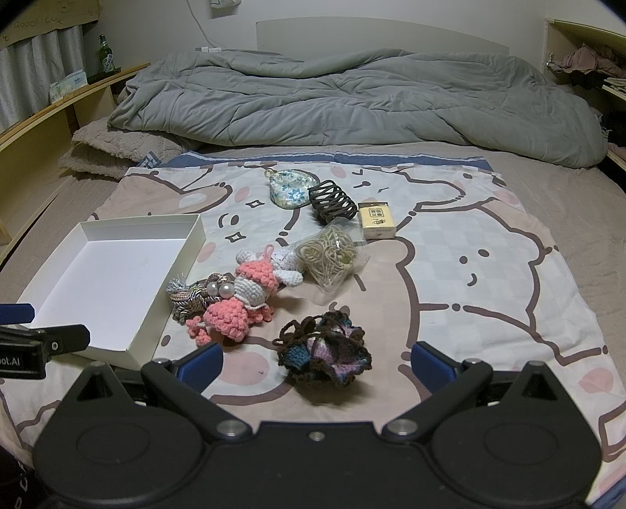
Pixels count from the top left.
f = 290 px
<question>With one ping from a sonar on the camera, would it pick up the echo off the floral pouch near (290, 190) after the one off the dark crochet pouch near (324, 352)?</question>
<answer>yes</answer>
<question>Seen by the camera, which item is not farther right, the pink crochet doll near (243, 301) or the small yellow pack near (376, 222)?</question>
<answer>the pink crochet doll</answer>
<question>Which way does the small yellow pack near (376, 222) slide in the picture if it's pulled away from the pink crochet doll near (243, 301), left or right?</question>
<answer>right</answer>
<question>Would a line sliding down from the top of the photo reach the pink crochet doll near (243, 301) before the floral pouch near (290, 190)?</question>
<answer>no</answer>
